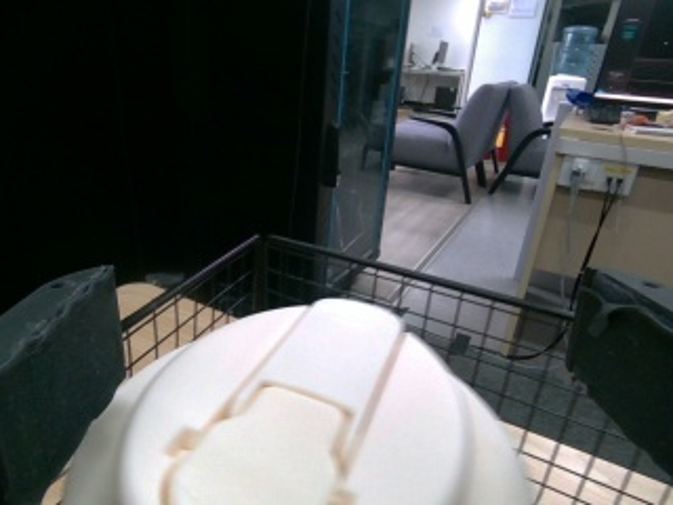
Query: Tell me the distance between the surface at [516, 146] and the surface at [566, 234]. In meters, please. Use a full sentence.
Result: The real-world distance between the surface at [516, 146] and the surface at [566, 234] is approximately 2.23 metres.
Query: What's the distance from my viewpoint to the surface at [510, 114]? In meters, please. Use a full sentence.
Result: Looking through the camera, the surface at [510, 114] is about 3.33 metres away.
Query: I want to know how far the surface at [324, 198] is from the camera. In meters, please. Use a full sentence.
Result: The distance between the lens and the surface at [324, 198] is 1.38 metres.
